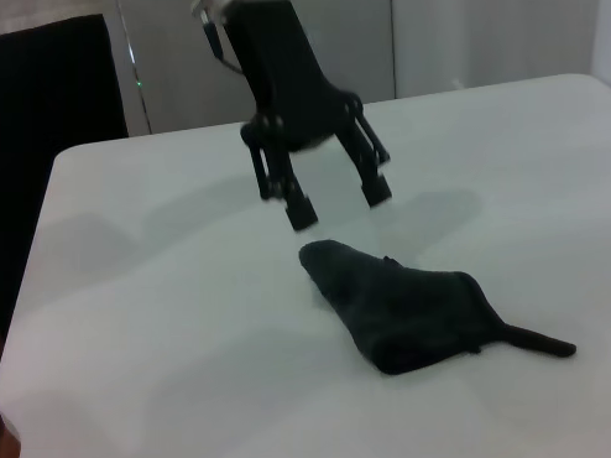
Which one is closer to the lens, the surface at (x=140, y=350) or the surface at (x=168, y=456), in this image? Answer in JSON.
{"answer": "surface at (x=168, y=456)"}
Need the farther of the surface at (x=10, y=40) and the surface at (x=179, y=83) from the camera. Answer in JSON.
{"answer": "surface at (x=179, y=83)"}
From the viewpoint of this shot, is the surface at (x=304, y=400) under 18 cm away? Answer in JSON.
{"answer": false}
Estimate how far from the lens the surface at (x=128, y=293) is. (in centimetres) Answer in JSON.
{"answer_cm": 54.5}
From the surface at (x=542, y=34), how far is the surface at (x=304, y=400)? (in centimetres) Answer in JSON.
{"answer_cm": 77.2}
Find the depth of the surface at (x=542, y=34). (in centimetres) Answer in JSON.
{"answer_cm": 103.0}
